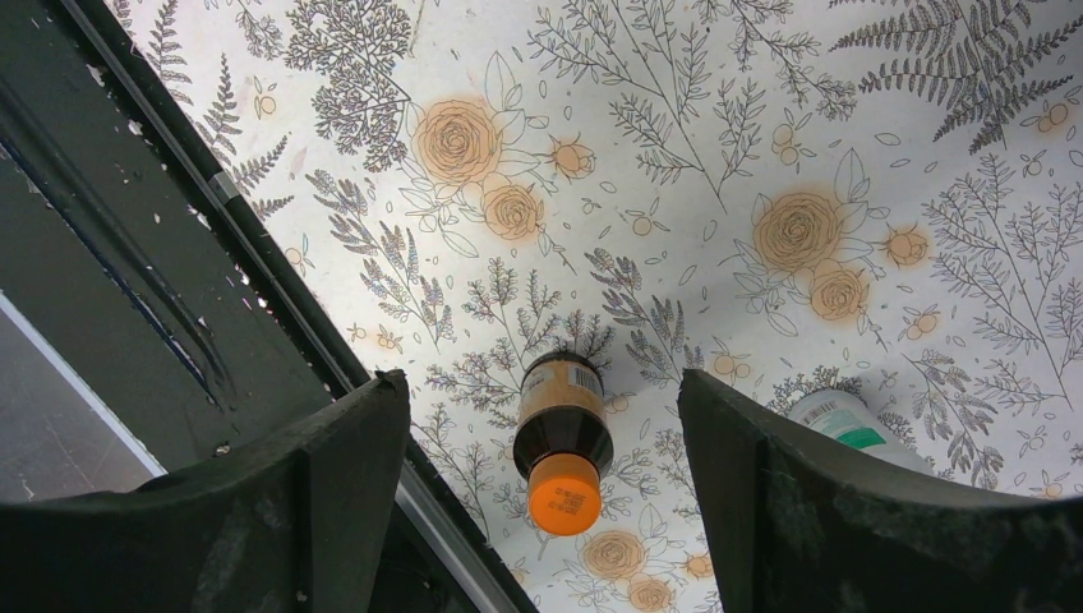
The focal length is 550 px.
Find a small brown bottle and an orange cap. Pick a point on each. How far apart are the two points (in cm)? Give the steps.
Small brown bottle: at (562, 447), depth ≈ 22.5 cm
Orange cap: at (562, 484), depth ≈ 21.1 cm
Difference in the image plane ≈ 1.1 cm
Depth difference = 22.5 - 21.1 = 1.4 cm
Straight-line distance = √(difference in the image plane² + depth difference²) = √(1.1² + 1.4²) = 1.8 cm
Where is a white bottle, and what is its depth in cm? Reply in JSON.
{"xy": [829, 411], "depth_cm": 28.4}
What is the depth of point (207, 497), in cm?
6.5
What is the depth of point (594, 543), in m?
0.34
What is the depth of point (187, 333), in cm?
29.6
